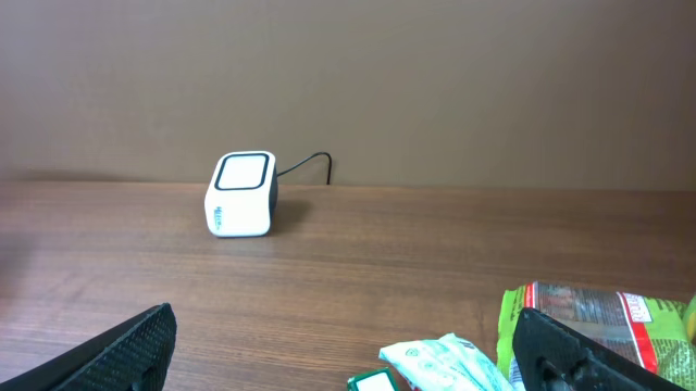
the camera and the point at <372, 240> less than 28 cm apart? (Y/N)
N
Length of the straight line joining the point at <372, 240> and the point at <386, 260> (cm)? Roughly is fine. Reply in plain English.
The point at <372, 240> and the point at <386, 260> sit about 5 cm from each other.
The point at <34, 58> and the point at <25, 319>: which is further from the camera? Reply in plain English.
Of the two, the point at <34, 58> and the point at <25, 319>, the farther is the point at <34, 58>.
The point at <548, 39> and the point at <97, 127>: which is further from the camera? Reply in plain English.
Ranking the point at <548, 39> and the point at <97, 127> by depth, the farther comes out as the point at <97, 127>.
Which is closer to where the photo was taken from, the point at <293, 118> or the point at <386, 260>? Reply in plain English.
Out of the point at <293, 118> and the point at <386, 260>, closest to the camera is the point at <386, 260>.
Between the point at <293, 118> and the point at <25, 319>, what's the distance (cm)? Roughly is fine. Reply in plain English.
The vector from the point at <293, 118> to the point at <25, 319> has a length of 43 cm.
